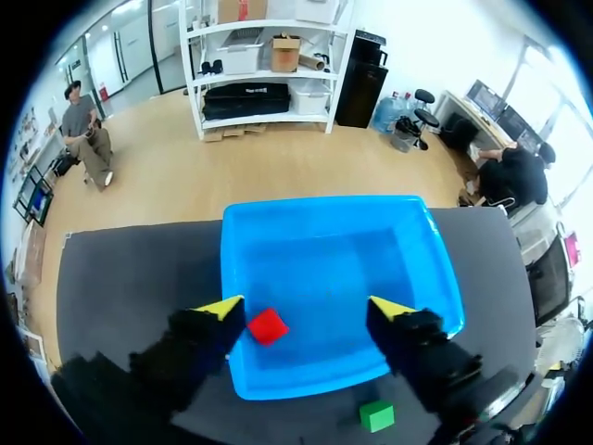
Depth estimate for the spot at (361, 169), please. [m]
1.39 metres
what depth is the spot at (357, 359) at
[m]
0.16 metres
What is the depth value of the spot at (452, 253)? [m]
0.26 metres
